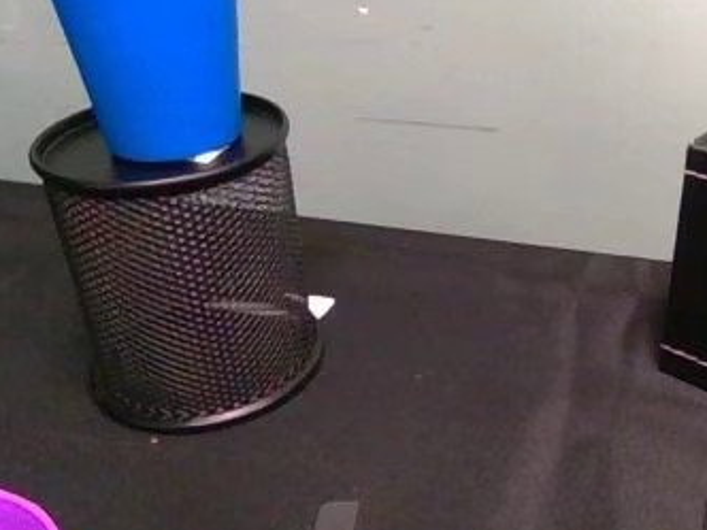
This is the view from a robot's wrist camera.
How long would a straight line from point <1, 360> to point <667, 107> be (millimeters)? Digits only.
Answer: 479
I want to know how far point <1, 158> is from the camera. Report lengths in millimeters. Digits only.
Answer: 926
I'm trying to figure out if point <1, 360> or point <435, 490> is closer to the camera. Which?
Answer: point <435, 490>
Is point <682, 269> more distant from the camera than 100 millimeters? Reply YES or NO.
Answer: YES
